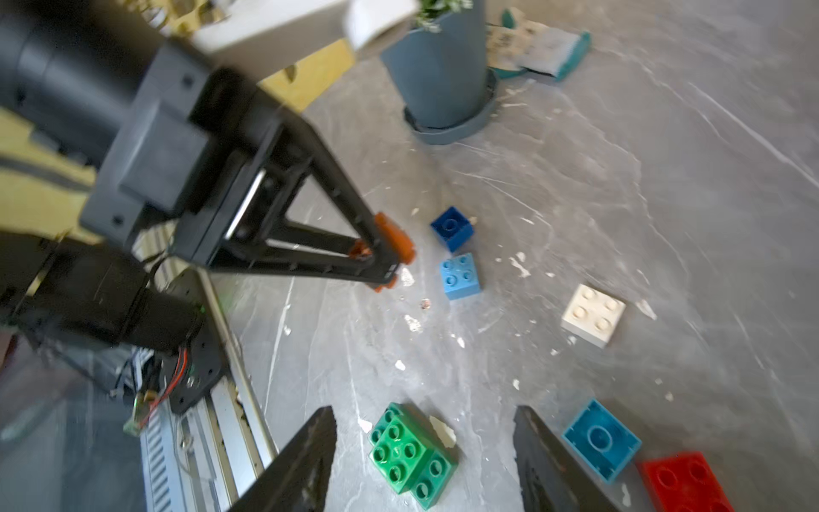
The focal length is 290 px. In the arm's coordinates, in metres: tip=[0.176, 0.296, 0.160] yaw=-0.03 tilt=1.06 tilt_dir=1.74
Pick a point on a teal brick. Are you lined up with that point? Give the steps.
Teal brick: pixel (600, 438)
Going straight down, the gripper lands at: (486, 439)
Error right in the picture ≈ 0.073 m
Error up in the picture ≈ 0.000 m
Picture right, in the arm's axes = (cos(yaw), sin(yaw)) = (cos(-0.03), sin(-0.03)) = (1.000, -0.030)
Picture up, in the arm's axes = (-sin(yaw), cos(yaw)) = (0.030, 1.000)
Move = error right × picture right + error up × picture up = 0.073 × (1.000, -0.030) + 0.000 × (0.030, 1.000) = (0.073, -0.002) m
Goal = tip + move = (0.176, 0.296) + (0.073, -0.002) = (0.249, 0.294) m
Distance to move = √(0.073² + (-0.002)²) = 0.073 m
Lined up (within 0.02 m)? 0.073 ≥ 0.02, so no
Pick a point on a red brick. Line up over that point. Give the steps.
Red brick: pixel (685, 485)
Going straight down, the gripper lands at: (486, 439)
Error right in the picture ≈ 0.109 m
Error up in the picture ≈ -0.021 m
Picture right, in the arm's axes = (cos(yaw), sin(yaw)) = (cos(-0.03), sin(-0.03)) = (1.000, -0.030)
Picture up, in the arm's axes = (-sin(yaw), cos(yaw)) = (0.030, 1.000)
Move = error right × picture right + error up × picture up = 0.109 × (1.000, -0.030) + (-0.021) × (0.030, 1.000) = (0.108, -0.024) m
Goal = tip + move = (0.176, 0.296) + (0.108, -0.024) = (0.284, 0.272) m
Distance to move = √(0.108² + (-0.024)²) = 0.111 m
Already lined up (within 0.02 m)? 0.111 ≥ 0.02, so no
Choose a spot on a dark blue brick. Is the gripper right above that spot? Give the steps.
Dark blue brick: pixel (452, 228)
Going straight down, the gripper lands at: (486, 439)
Error right in the picture ≈ -0.010 m
Error up in the picture ≈ 0.165 m
Picture right, in the arm's axes = (cos(yaw), sin(yaw)) = (cos(-0.03), sin(-0.03)) = (1.000, -0.030)
Picture up, in the arm's axes = (-sin(yaw), cos(yaw)) = (0.030, 1.000)
Move = error right × picture right + error up × picture up = -0.010 × (1.000, -0.030) + 0.165 × (0.030, 1.000) = (-0.005, 0.165) m
Goal = tip + move = (0.176, 0.296) + (-0.005, 0.165) = (0.171, 0.461) m
Distance to move = √((-0.005)² + 0.165²) = 0.165 m
Lined up (within 0.02 m)? 0.165 ≥ 0.02, so no
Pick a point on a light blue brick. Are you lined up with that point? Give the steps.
Light blue brick: pixel (461, 275)
Going straight down, the gripper lands at: (486, 439)
Error right in the picture ≈ -0.004 m
Error up in the picture ≈ 0.116 m
Picture right, in the arm's axes = (cos(yaw), sin(yaw)) = (cos(-0.03), sin(-0.03)) = (1.000, -0.030)
Picture up, in the arm's axes = (-sin(yaw), cos(yaw)) = (0.030, 1.000)
Move = error right × picture right + error up × picture up = -0.004 × (1.000, -0.030) + 0.116 × (0.030, 1.000) = (-0.001, 0.116) m
Goal = tip + move = (0.176, 0.296) + (-0.001, 0.116) = (0.175, 0.412) m
Distance to move = √((-0.001)² + 0.116²) = 0.116 m
Lined up (within 0.02 m)? 0.116 ≥ 0.02, so no
